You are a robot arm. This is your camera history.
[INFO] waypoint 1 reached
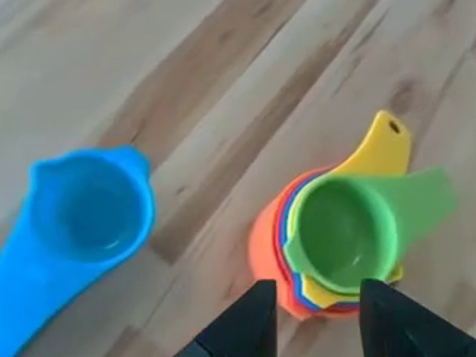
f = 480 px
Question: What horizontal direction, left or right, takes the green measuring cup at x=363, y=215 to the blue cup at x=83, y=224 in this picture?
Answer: left

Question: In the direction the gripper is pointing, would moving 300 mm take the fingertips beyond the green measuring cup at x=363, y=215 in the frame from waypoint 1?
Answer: Yes

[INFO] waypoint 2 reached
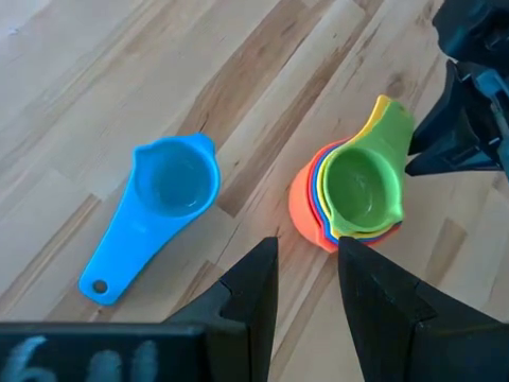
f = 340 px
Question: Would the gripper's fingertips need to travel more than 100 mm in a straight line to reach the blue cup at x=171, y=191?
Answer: Yes

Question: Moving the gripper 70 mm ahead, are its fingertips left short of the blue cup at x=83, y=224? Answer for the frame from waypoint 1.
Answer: Yes

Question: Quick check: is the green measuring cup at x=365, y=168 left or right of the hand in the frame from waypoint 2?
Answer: right

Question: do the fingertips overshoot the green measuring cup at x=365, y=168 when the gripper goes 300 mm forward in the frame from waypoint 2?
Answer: Yes

